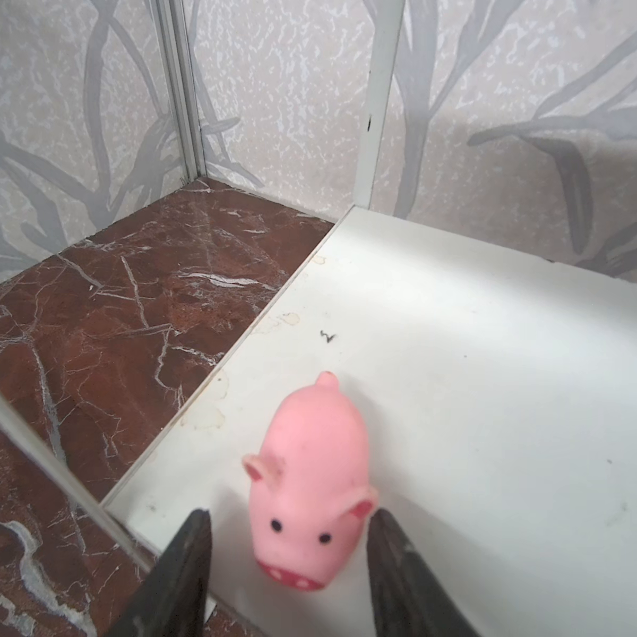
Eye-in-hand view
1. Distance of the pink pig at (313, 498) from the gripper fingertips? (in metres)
The distance separating the pink pig at (313, 498) from the fingertips is 0.018 m.
